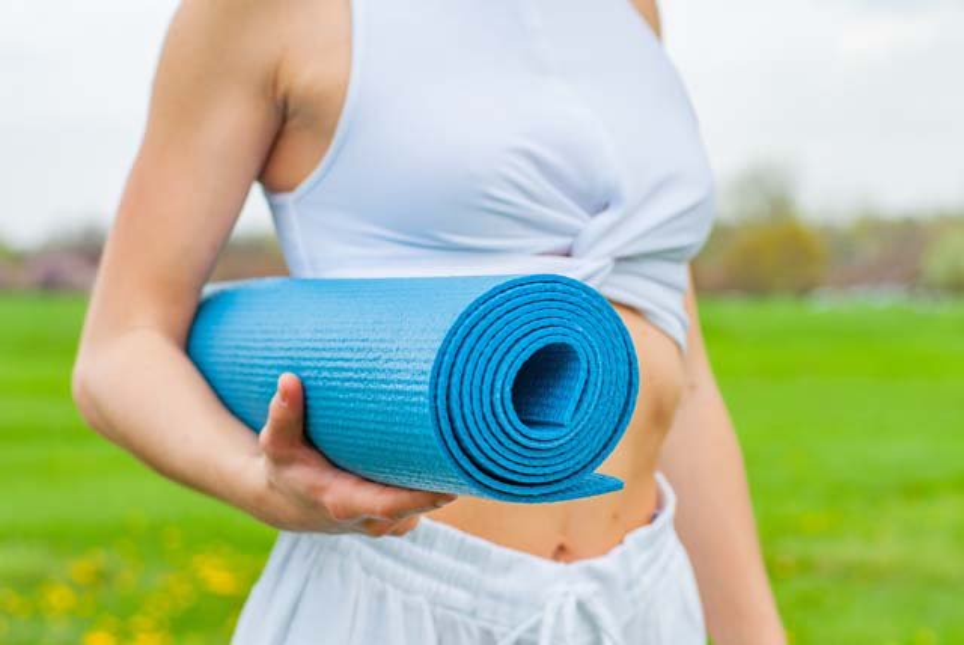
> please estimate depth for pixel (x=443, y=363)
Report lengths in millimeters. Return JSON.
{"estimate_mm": 1663}
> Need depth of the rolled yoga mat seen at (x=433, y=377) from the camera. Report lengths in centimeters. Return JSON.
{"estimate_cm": 165.9}
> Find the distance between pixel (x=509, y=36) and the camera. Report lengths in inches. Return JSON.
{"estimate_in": 84.8}
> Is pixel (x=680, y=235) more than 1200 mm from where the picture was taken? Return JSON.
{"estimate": true}
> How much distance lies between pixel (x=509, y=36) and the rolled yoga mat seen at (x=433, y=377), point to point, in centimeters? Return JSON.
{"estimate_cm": 59.7}
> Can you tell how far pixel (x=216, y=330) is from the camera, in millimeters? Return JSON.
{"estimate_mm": 2085}
